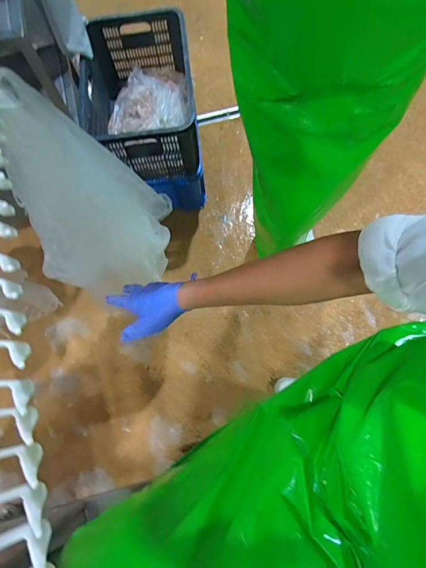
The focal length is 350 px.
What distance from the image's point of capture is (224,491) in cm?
44.0

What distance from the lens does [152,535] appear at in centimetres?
43.6

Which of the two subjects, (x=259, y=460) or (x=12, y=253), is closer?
(x=259, y=460)

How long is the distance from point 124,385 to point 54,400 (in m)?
0.28

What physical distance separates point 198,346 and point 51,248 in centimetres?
72.7

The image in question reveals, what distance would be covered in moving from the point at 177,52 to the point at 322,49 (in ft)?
3.51

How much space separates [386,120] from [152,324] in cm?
58.4

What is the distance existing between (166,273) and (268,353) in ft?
1.71

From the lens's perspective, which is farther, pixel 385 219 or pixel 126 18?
pixel 126 18

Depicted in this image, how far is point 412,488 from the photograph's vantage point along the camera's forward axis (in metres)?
0.27

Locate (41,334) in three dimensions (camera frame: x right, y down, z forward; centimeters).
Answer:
(-71.6, 21.0, 147.9)

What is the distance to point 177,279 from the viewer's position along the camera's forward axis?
4.754 feet

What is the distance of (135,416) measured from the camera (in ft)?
4.39

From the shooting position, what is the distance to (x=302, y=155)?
75.8cm

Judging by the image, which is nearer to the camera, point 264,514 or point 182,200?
point 264,514

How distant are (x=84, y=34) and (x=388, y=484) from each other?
140.3 centimetres

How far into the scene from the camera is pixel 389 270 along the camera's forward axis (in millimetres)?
317

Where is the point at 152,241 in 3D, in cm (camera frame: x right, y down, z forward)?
(-16.3, -11.5, 95.2)

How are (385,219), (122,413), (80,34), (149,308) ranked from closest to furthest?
(385,219), (149,308), (80,34), (122,413)

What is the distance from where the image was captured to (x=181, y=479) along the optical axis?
20.55 inches

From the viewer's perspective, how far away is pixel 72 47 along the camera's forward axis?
1.15 metres

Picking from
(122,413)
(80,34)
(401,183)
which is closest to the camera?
(80,34)

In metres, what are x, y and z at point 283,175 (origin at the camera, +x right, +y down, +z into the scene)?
(0.162, -0.249, 0.810)
